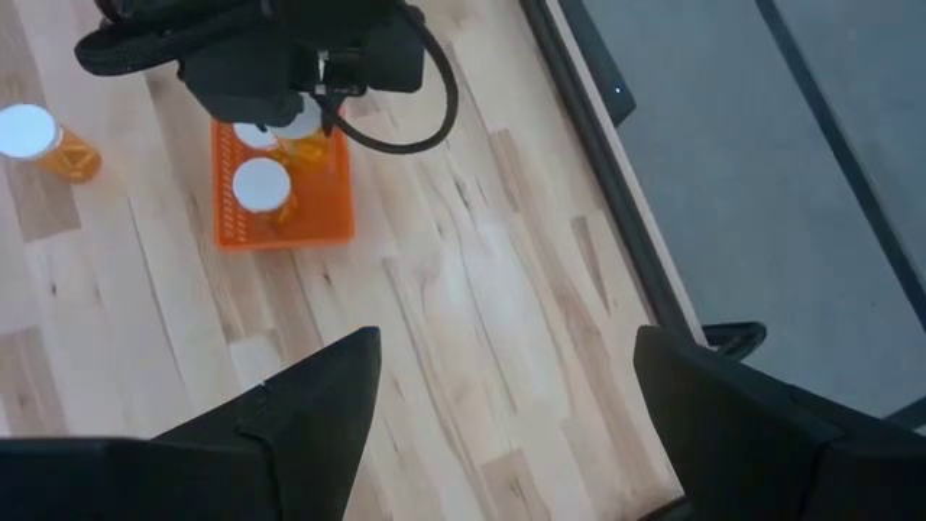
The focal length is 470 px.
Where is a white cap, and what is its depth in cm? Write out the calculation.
Pixel: (31, 130)
Opposite edges: (31, 104), (31, 158)
Apparent span = 158 - 104 = 54 px
Physical span: about 4.4 cm
Depth = focal length * physical span / apparent span = 470 * 4.4 / 54 = 38.3 cm
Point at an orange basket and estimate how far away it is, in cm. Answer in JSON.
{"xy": [236, 232], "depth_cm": 41.3}
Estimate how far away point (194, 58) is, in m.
0.228
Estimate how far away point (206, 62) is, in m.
0.229
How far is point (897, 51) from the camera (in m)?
1.785
